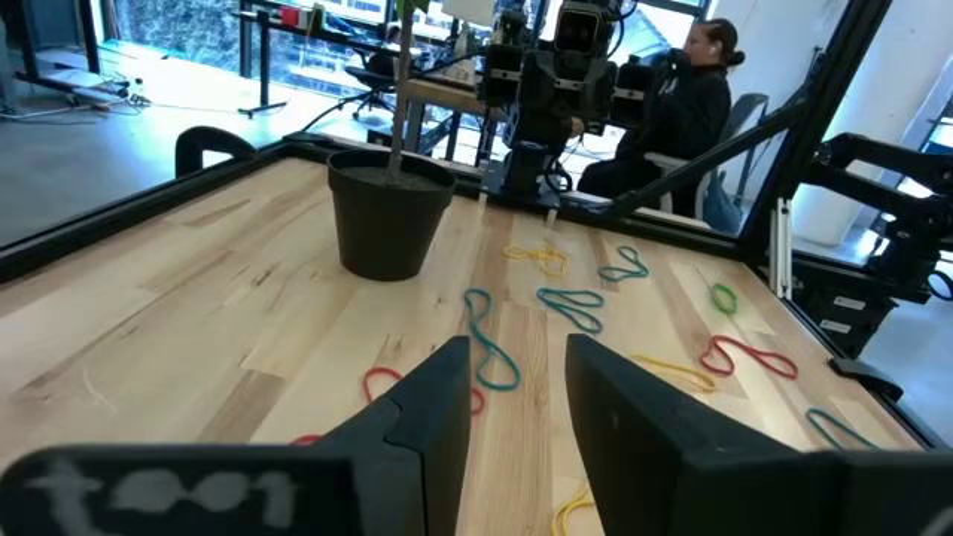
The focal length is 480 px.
Seen from the wrist camera, the plant pot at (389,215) is offset from the fingertips by 9.0 cm to the left.
The axial distance from the jaws to the plant pot is 31.3 cm.
